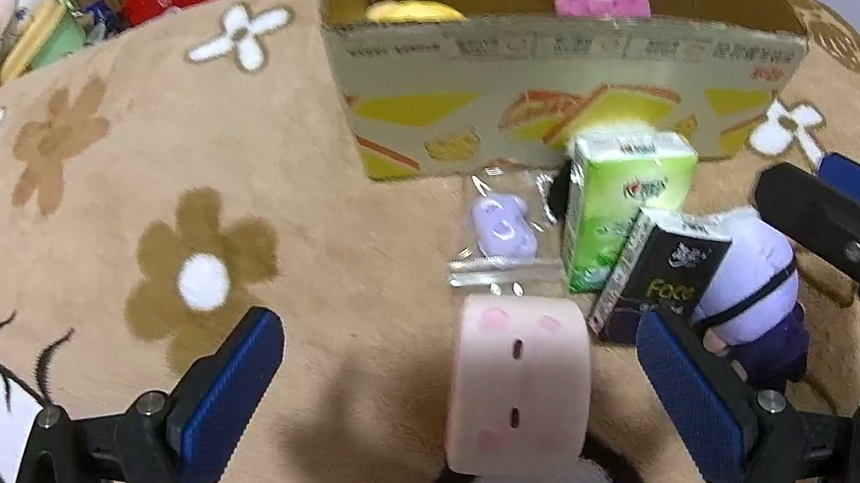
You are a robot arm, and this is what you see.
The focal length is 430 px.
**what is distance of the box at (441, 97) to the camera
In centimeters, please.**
18.4 centimeters

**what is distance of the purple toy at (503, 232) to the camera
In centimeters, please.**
21.0 centimeters

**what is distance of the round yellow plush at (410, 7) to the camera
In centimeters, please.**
23.5 centimeters

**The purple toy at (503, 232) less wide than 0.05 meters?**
Yes

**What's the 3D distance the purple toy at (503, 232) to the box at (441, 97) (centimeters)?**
7.3 centimeters

